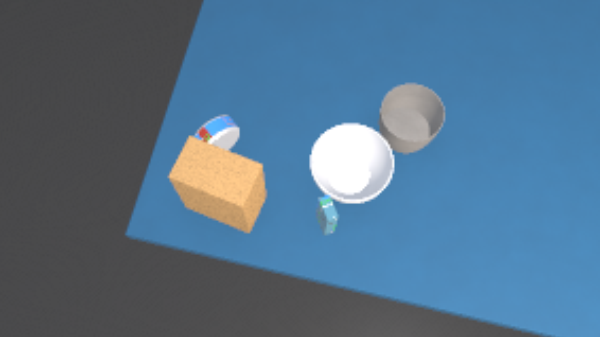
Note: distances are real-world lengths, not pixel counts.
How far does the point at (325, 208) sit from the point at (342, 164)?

About 157 mm.

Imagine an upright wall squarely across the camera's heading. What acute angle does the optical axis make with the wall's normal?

About 70°.

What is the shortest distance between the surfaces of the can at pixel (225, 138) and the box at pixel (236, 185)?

About 12 mm.

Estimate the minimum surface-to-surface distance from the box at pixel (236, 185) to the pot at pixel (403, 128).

About 232 mm.

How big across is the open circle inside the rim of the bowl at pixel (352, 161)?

About 137 mm.

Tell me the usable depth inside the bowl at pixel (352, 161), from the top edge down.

About 62 mm.

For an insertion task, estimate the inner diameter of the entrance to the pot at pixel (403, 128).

About 108 mm.

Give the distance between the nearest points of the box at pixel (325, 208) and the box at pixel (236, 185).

About 95 mm.

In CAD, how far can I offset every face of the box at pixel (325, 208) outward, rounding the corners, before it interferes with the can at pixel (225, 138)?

About 196 mm.

